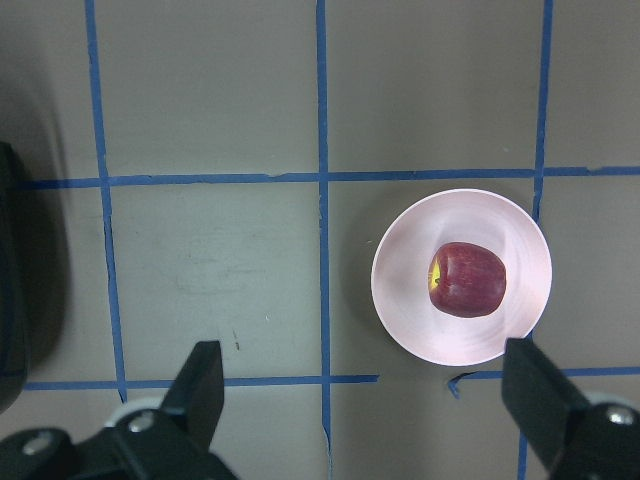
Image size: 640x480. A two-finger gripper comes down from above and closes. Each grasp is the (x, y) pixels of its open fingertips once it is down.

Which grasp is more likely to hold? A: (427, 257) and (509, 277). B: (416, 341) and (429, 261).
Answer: A

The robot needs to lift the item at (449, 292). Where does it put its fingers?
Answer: [[424, 291], [508, 270]]

